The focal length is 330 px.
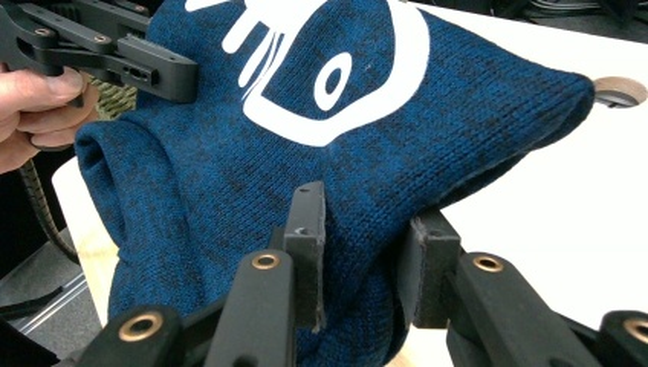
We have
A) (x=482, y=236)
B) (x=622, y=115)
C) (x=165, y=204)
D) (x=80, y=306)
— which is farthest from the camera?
(x=80, y=306)

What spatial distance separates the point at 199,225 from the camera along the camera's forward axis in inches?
5.16

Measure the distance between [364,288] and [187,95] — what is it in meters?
0.148

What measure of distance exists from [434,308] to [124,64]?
18.4cm

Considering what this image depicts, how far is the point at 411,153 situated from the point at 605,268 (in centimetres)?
25.6

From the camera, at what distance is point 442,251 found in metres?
0.068

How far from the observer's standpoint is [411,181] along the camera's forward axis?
0.076 m

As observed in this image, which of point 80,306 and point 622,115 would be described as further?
point 80,306

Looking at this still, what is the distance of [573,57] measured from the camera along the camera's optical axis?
1.216ft

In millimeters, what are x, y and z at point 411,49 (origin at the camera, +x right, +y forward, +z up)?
(24, 89, 36)

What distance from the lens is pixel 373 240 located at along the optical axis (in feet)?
0.261

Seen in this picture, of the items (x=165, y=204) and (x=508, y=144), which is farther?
(x=165, y=204)

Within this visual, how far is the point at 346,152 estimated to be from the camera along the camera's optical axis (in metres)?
0.092

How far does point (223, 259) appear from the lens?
0.380 feet

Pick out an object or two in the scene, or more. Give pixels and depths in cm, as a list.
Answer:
- fabric (359, 253): 8.1 cm

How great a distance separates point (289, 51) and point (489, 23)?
430mm

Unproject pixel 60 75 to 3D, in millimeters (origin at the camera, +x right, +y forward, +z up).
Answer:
(-136, 170, 55)

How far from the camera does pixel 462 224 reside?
0.290 m
